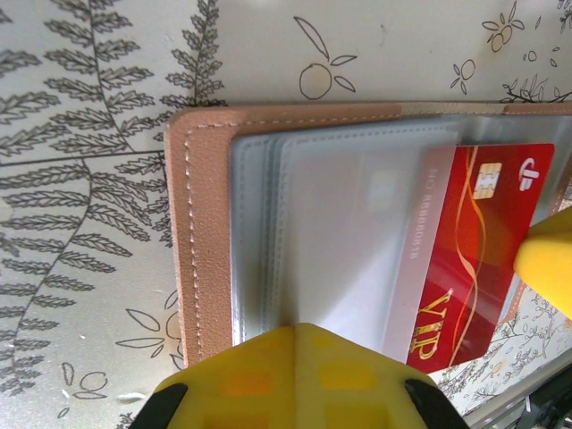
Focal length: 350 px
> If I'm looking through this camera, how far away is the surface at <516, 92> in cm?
Approximately 11.6 cm
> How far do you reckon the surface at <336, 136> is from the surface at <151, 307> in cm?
Approximately 5.8 cm
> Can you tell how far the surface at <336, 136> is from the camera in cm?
Approximately 7.4 cm
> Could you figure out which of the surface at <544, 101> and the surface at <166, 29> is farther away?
The surface at <544, 101>
